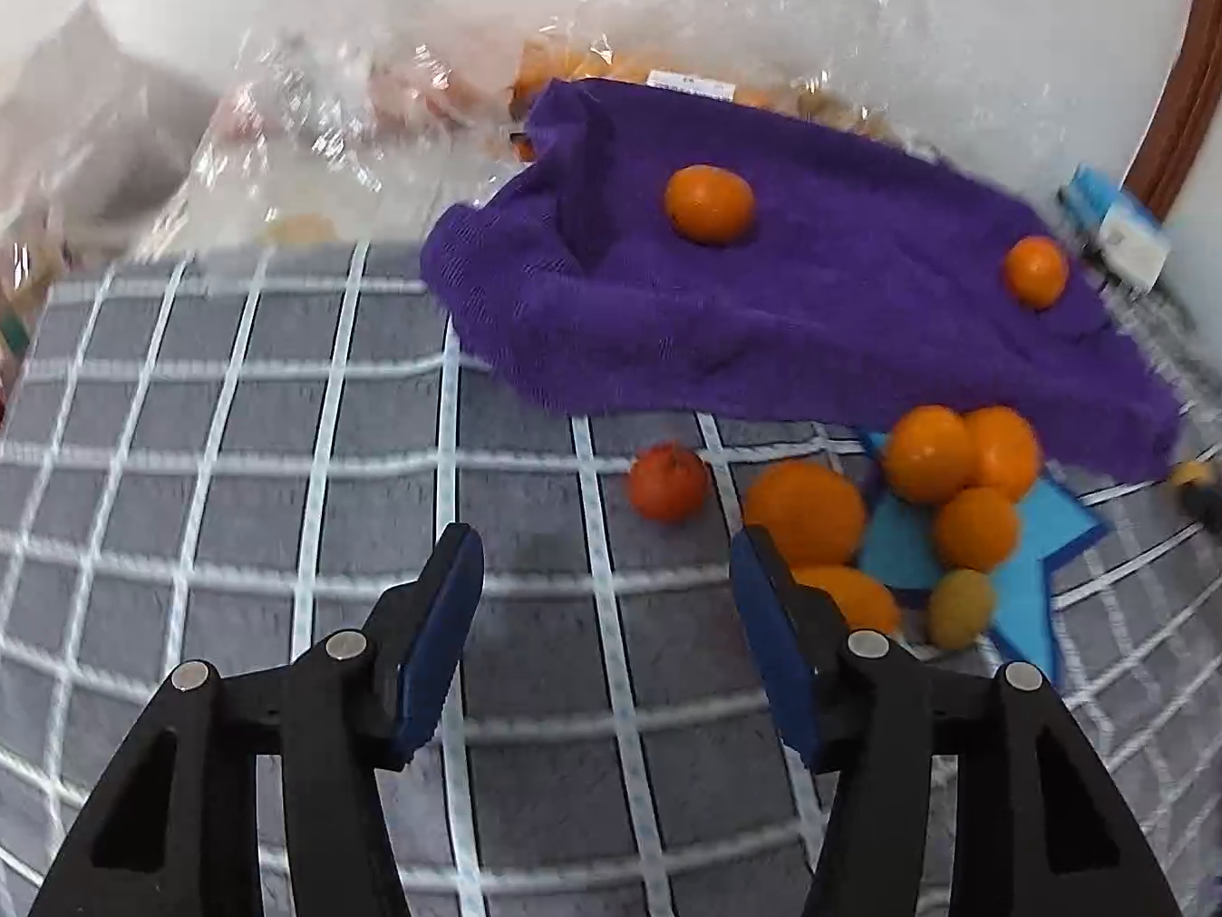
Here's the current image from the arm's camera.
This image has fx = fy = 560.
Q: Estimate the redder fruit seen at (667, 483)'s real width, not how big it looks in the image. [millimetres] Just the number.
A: 24
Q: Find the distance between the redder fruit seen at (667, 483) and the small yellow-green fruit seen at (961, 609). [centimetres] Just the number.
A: 9.9
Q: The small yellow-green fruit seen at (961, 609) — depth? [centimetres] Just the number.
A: 13.2
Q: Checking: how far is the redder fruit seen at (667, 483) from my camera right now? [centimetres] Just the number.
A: 15.3
